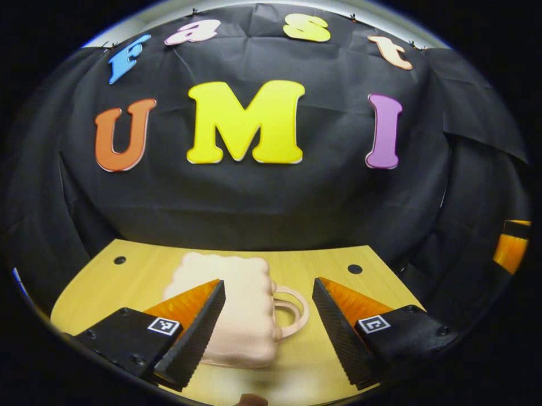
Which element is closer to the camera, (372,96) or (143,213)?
(372,96)

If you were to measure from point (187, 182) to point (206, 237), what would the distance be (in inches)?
8.65

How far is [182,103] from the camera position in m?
0.416

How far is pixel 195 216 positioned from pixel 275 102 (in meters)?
0.466

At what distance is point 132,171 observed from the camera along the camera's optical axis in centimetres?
46.8

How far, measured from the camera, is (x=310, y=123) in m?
0.462

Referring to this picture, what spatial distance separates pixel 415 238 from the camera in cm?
59.8

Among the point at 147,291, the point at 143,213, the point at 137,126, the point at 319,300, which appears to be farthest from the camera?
the point at 143,213

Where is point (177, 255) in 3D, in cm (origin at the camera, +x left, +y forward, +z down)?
(32.7, 54.1, 20.8)

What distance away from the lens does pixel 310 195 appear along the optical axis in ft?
1.763

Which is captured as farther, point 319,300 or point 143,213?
point 143,213

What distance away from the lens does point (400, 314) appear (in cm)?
5.8

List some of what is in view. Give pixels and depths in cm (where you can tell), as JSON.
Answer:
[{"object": "wooden table", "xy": [138, 277], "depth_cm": 39.5}, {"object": "tabletop", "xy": [119, 260]}, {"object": "pale pink suitcase", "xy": [245, 318]}]

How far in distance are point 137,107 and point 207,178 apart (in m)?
0.410

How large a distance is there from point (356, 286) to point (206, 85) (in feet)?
2.683

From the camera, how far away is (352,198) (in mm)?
547

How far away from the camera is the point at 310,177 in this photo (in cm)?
51.8

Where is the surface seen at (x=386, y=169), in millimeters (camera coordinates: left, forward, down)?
(-395, 513, -132)
